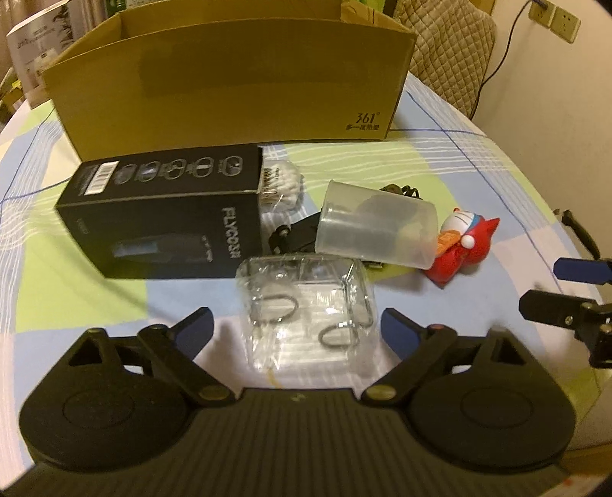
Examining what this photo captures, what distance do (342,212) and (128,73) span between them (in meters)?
0.201

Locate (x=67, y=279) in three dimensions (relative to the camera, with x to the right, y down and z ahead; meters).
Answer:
(-0.187, 0.030, 0.173)

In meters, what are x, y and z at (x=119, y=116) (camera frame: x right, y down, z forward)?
(-0.160, -0.112, 0.201)

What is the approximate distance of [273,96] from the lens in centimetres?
22.6

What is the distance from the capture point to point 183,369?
69 millimetres

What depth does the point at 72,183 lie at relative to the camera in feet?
0.434

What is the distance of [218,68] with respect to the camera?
19.1 centimetres

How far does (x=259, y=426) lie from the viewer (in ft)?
0.162

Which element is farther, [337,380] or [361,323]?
[361,323]

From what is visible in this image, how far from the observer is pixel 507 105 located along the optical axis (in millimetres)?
622

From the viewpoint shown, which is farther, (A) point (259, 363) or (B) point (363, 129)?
(B) point (363, 129)

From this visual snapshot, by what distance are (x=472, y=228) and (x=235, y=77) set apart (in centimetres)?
21.9

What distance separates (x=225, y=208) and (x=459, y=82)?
2.865 ft

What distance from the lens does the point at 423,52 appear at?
1.863 ft

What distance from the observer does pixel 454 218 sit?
19.3 centimetres

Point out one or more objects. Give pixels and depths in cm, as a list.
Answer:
- open cardboard box (229, 88): 20.9 cm
- black FLYCO box (164, 214): 13.9 cm

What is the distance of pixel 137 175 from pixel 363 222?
133mm

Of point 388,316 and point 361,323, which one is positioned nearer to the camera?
point 388,316
